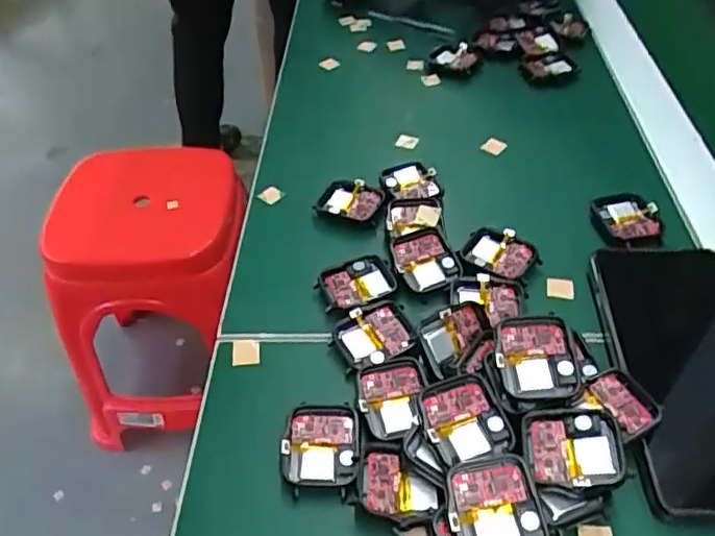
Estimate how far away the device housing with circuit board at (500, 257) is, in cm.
39.5
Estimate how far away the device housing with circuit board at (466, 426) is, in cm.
29.5
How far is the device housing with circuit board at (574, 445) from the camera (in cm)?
28.2
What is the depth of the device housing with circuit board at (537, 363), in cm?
30.5
